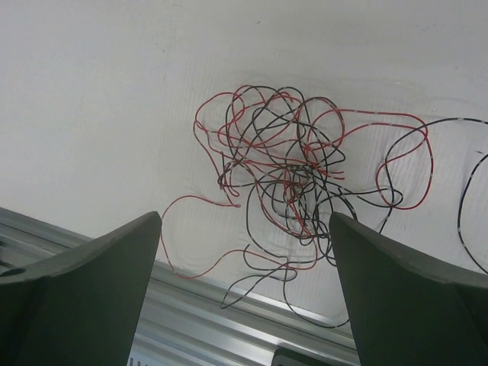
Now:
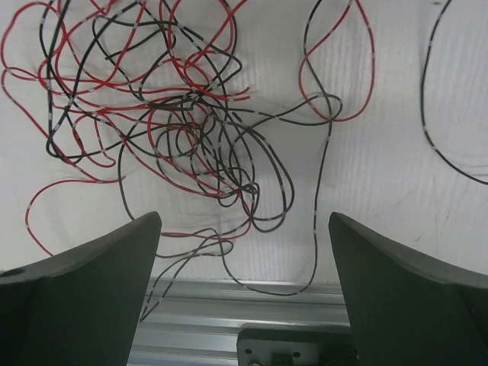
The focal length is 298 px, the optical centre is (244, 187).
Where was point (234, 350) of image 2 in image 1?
[268, 364]
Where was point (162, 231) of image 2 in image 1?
[247, 249]
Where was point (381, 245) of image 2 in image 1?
on the gripper
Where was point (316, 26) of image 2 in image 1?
[396, 146]
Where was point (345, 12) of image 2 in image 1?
[419, 145]
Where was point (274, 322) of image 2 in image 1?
[309, 349]
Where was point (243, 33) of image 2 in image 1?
[348, 139]
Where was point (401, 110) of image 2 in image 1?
[443, 213]
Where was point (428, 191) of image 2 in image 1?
hidden
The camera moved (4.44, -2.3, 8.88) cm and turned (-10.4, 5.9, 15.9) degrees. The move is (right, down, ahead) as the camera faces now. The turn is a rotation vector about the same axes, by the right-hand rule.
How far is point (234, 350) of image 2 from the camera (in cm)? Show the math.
Match in image 1: (268, 364)
Lens distortion: small
With the camera's turn undone = (268, 364) rotated by (10.4, -5.9, -15.9) degrees = (273, 289)
Disparity in y = 289 - 350 = -61 px
Pixels from centre = 289 - 187 = 102 px
Depth = (focal length * move down - pixels from centre * move ahead) / disparity = (298 * (-2.3) - 102 * 8.88) / (-61) = (-685.4 - 905.76) / (-61) = -1591.16 / (-61) = 26.1 cm
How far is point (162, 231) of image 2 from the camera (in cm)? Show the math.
Match in image 1: (247, 249)
Lens distortion: small
With the camera's turn undone = (247, 249) rotated by (10.4, -5.9, -15.9) degrees = (226, 196)
Disparity in x = 226 - 162 = 64 px
Pixels from centre = 226 - 244 = -18 px
Depth = (focal length * move right - pixels from centre * move ahead) / disparity = (298 * 4.44 - (-18) * 8.88) / 64 = (1323.12 - (-159.84)) / 64 = 1482.96 / 64 = 23.2 cm
